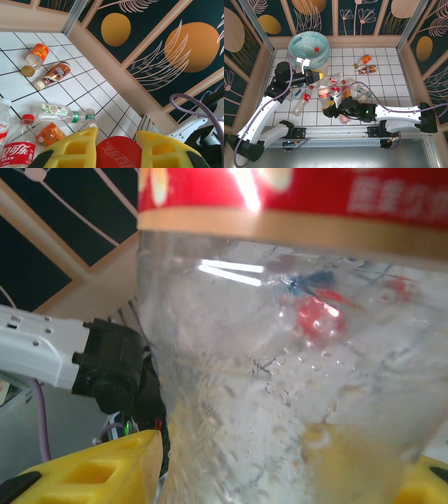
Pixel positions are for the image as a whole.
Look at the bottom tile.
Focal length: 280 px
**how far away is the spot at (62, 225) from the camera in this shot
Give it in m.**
0.498 metres

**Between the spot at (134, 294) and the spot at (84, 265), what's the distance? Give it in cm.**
12.1 centimetres

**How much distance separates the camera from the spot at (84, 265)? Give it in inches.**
21.7 inches

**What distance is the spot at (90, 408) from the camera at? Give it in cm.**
49.3 centimetres

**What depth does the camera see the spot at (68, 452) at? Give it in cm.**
44.8 centimetres

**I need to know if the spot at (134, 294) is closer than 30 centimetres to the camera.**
no

